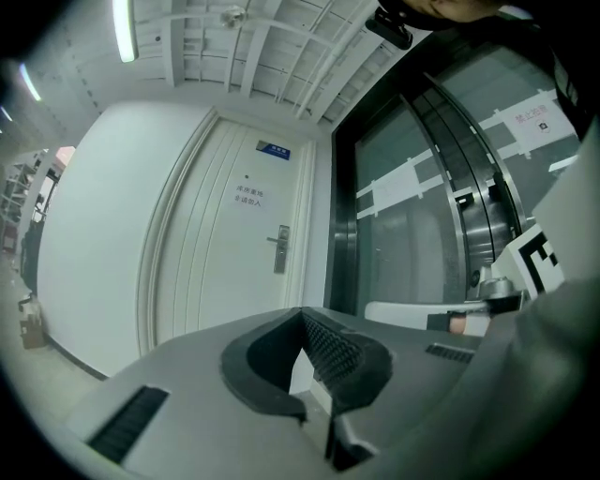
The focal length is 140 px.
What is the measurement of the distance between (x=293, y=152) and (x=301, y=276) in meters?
1.08

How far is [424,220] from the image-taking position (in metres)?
0.56

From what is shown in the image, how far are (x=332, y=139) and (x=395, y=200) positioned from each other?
3.582 feet

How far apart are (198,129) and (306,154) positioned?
94.1 cm

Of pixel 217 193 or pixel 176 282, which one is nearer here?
pixel 176 282

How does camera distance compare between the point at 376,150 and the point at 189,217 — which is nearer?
the point at 189,217

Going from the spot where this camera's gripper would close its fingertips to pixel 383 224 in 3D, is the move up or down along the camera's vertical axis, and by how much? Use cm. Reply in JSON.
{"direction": "up", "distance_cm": 14.8}

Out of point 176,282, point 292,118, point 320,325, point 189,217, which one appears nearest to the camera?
point 320,325

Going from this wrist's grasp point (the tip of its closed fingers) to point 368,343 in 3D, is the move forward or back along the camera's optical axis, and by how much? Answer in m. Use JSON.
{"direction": "back", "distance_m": 0.054}

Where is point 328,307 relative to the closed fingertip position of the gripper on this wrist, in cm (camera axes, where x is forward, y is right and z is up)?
(81.6, 18.6, -42.0)

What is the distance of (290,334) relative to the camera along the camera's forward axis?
8.7cm

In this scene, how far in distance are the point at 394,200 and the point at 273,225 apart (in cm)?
80.8

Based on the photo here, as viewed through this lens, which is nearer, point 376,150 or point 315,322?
point 315,322

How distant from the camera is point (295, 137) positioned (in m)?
1.19

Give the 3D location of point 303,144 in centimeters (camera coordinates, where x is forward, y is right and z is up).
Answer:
(122.2, 2.3, 92.2)

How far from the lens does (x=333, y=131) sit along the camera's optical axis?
1.38 metres

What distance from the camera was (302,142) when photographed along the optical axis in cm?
121.3

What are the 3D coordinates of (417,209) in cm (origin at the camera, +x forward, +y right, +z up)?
(60.3, 60.4, 15.6)

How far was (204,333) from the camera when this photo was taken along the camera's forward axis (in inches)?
2.45

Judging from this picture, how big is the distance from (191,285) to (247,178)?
821 mm

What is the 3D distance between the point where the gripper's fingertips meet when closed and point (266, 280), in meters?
0.85

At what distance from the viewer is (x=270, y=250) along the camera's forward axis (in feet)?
3.11

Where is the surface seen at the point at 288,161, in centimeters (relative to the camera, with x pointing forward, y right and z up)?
(113.3, -10.9, 67.7)

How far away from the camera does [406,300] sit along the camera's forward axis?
22.91 inches

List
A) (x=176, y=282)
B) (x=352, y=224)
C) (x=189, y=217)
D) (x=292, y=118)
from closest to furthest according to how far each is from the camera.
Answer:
(x=176, y=282)
(x=189, y=217)
(x=352, y=224)
(x=292, y=118)

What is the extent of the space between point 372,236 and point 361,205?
279mm

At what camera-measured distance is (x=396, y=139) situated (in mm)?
752
